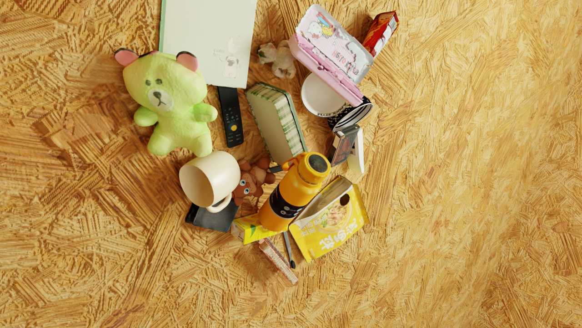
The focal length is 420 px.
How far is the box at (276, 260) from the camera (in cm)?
107.2
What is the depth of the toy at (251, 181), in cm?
91.9
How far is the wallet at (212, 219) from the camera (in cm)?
91.6
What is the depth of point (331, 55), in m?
0.841
